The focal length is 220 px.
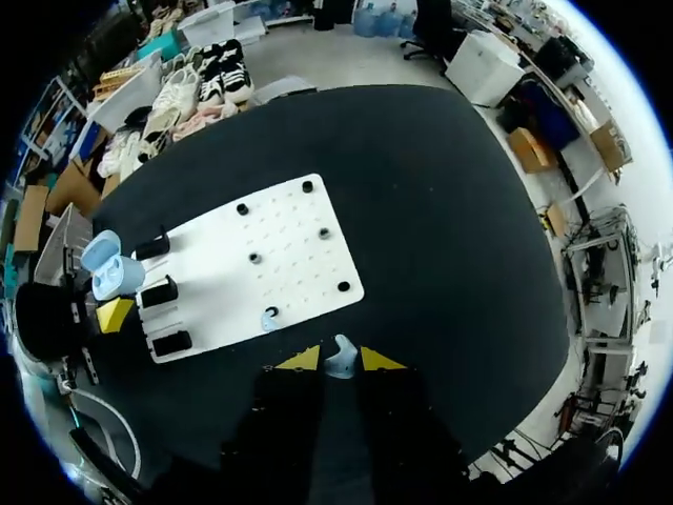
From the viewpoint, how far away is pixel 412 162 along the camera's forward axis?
0.280 m

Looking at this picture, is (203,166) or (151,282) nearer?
(151,282)

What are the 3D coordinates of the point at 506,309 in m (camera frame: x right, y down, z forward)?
(0.247, 0.069, 0.260)

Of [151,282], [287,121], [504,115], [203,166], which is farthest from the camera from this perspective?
[504,115]

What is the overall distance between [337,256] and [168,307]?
221 millimetres

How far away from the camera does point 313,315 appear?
0.229 m

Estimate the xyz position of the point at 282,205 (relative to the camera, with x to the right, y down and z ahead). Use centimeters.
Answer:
(-6.8, -6.7, 24.3)

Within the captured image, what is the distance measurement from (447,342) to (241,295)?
0.253 m

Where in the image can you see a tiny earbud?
[341, 355]

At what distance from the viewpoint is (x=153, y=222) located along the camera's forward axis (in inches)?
9.22

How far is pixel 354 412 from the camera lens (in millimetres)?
224

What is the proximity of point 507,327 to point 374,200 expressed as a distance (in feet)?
0.895

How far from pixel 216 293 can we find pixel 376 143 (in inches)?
11.28

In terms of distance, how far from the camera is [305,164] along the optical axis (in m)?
0.265

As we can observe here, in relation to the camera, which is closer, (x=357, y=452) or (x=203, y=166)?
(x=357, y=452)

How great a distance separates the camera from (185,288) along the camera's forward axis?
0.715 feet

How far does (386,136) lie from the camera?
0.933 feet

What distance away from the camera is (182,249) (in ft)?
0.736
